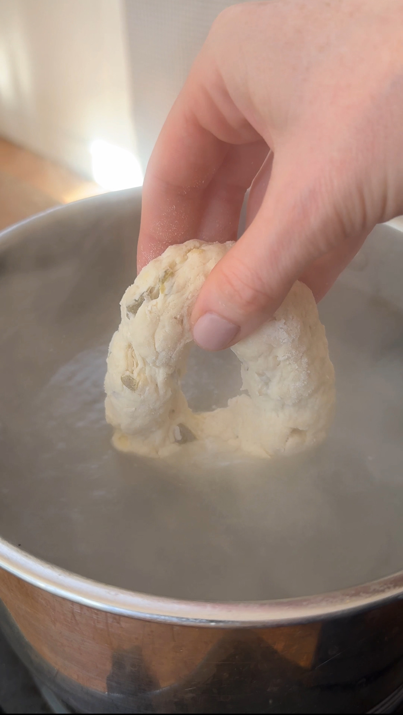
**Before I do anything, I need to know how wide the raw bagel dough ring at 262,356 is.**
That'd be about 8.3cm.

**Find the distance between the raw bagel dough ring at 262,356 and the camera.**
28.4cm, roughly.

